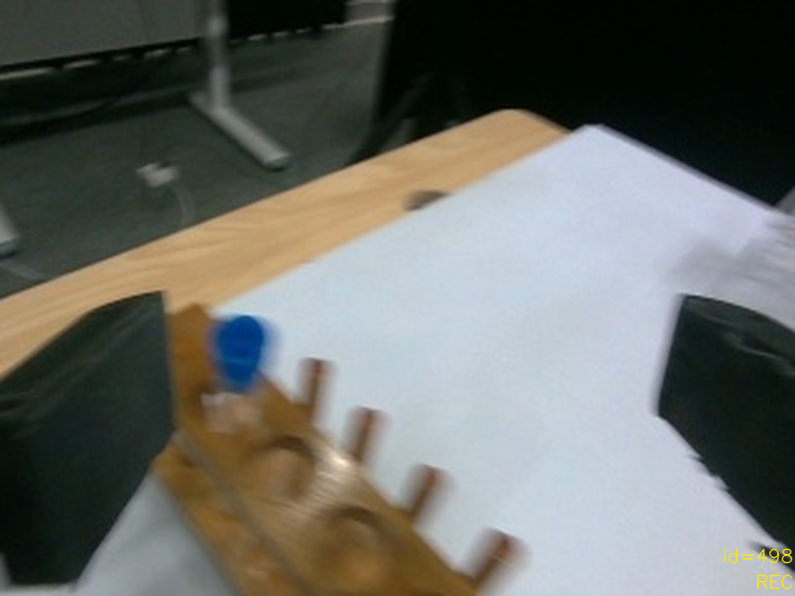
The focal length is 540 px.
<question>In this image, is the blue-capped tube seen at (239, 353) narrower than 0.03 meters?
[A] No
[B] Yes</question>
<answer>[B]</answer>
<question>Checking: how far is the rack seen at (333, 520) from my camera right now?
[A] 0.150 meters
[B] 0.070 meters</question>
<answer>[A]</answer>
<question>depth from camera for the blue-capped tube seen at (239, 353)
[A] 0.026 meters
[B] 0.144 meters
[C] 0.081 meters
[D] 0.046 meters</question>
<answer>[B]</answer>
